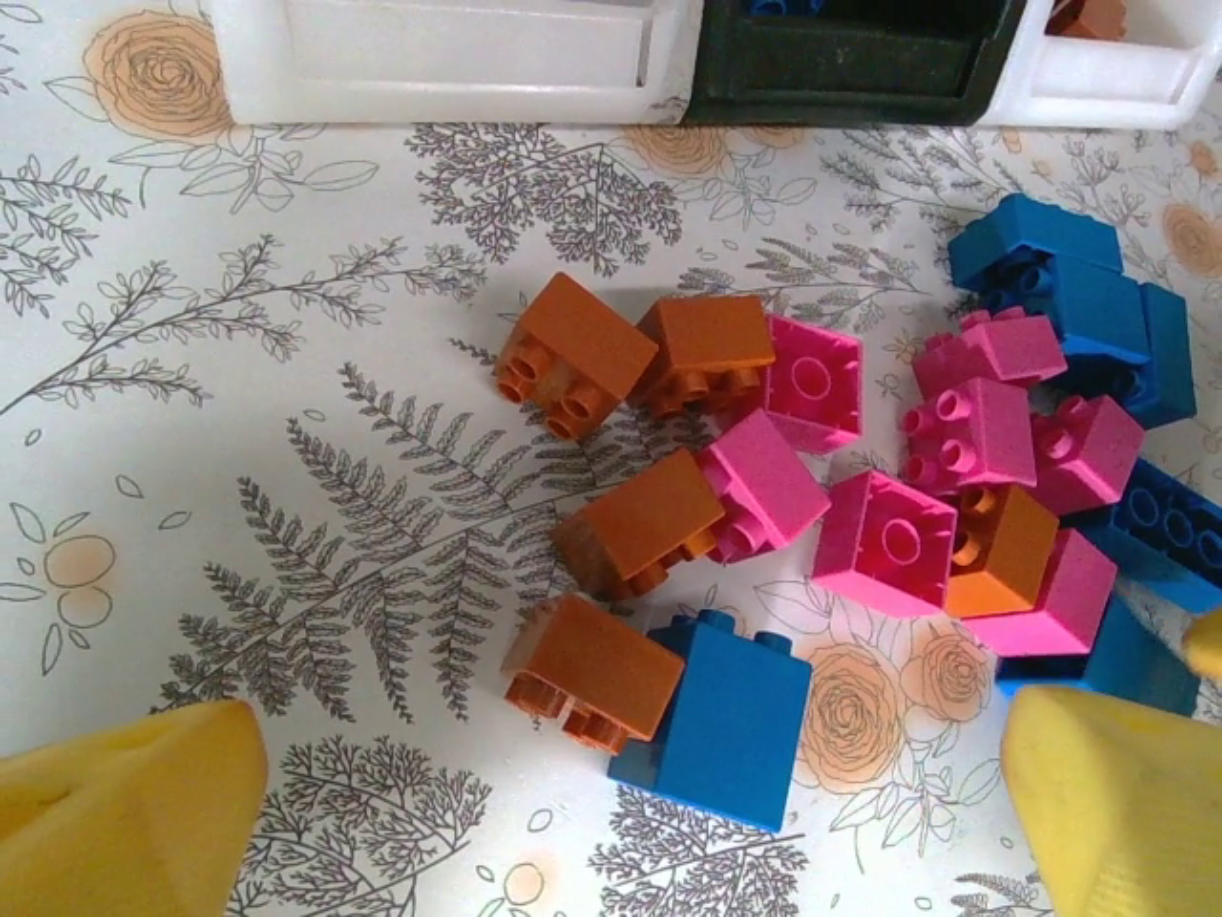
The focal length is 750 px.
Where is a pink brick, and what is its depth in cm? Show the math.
Position in the image: (884, 543)
Edges: (823, 530), (950, 559)
Span in the image = √((950 - 823)² + (559 - 530)²) = 130 px
Actual span ≈ 3.6 cm
Depth = focal length × actual span / span in the image = 750 × 3.6 / 130 = 20.8 cm
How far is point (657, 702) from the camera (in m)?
0.161
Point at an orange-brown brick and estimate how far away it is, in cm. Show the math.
Position in the image: (575, 358)
Edges: (518, 320), (622, 401)
Span in the image = √((622 - 518)² + (401 - 320)²) = 132 px
Actual span ≈ 3.1 cm
Depth = focal length × actual span / span in the image = 750 × 3.1 / 132 = 17.6 cm
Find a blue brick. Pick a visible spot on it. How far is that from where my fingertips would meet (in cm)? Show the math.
Where the fingertips would meet: at (631, 732), depth ≈ 9.4 cm
Blue brick: at (718, 755), depth ≈ 16.3 cm
Ahead = object depth - fingertip depth = 16.3 - 9.4 = 6.9 cm
Right of the fingertips ≈ 2.0 cm
Down from the fingertips ≈ 3.0 cm
Total distance = √(ahead² + right² + down²) = √(6.9² + 2.0² + 3.0²) = 7.8 cm
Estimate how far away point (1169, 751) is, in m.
0.072
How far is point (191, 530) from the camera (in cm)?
16.8
